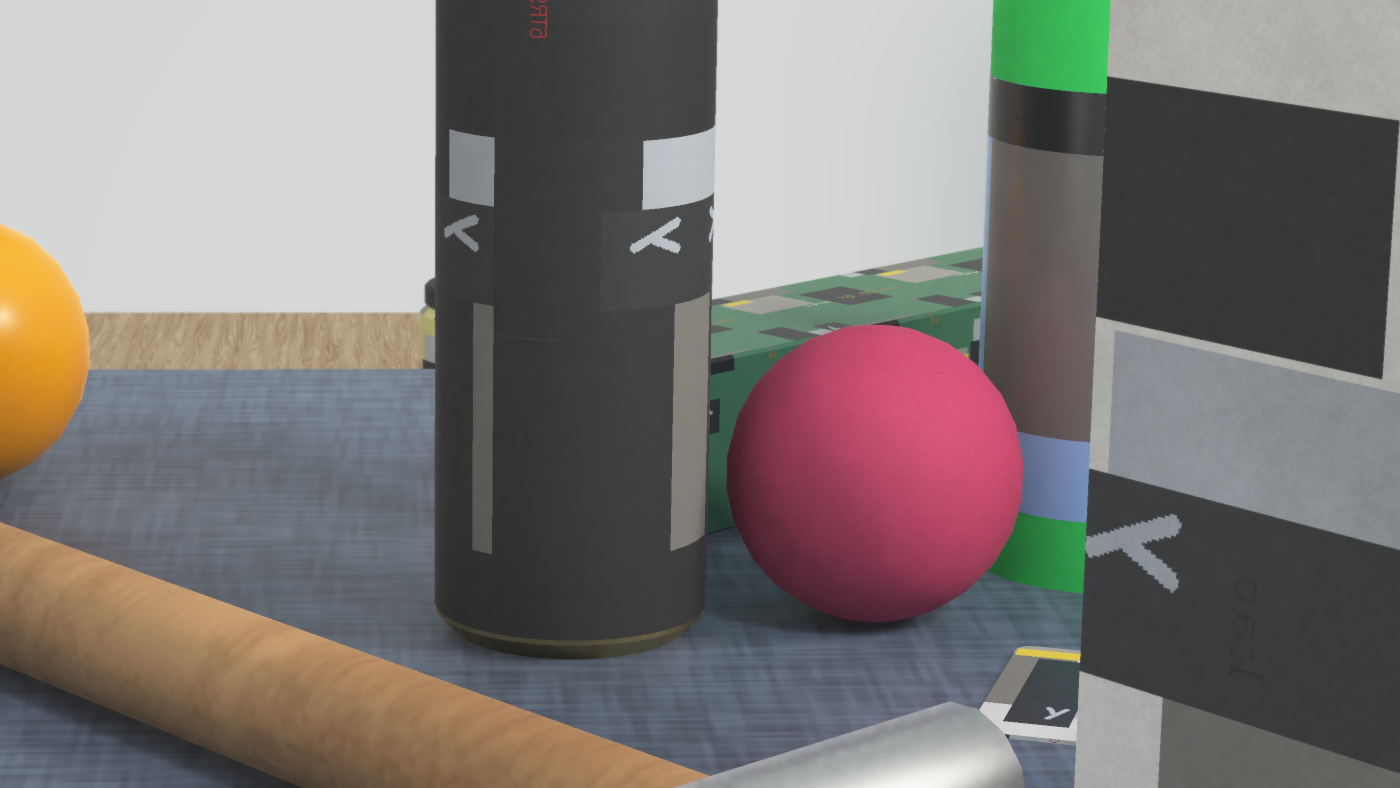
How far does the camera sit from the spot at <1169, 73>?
40.4 centimeters
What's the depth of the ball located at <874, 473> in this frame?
64.6 centimeters
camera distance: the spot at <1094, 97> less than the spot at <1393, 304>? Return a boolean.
False
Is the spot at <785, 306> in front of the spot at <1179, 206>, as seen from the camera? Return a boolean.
False
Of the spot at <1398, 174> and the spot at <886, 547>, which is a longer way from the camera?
The spot at <886, 547>
